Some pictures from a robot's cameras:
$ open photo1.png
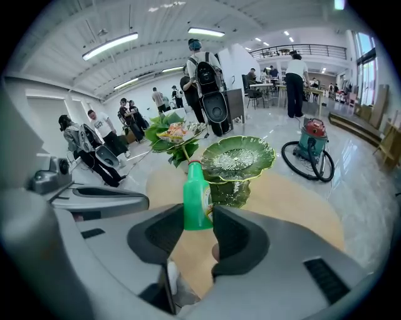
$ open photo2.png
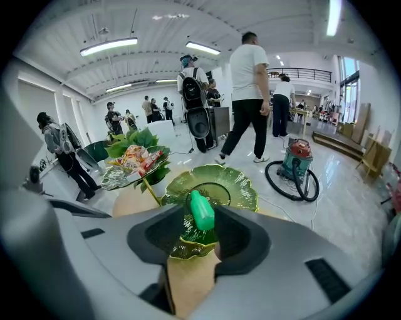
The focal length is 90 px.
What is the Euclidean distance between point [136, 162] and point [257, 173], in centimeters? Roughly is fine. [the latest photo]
126 centimetres.

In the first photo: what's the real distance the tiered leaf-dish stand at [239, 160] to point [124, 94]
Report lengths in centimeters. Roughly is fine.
613 centimetres.

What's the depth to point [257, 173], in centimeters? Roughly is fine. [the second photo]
108 centimetres.

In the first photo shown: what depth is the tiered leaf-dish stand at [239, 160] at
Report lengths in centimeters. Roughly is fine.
26 centimetres.

